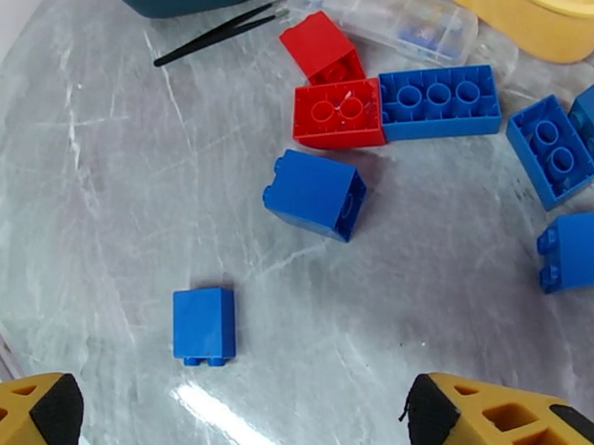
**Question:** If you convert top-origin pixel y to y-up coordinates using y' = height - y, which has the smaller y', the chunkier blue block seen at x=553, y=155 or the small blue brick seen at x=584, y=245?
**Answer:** the small blue brick

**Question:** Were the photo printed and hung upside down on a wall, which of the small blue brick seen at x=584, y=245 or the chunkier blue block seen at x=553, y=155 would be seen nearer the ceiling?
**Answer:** the small blue brick

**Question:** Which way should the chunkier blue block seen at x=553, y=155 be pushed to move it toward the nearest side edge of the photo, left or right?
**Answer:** right

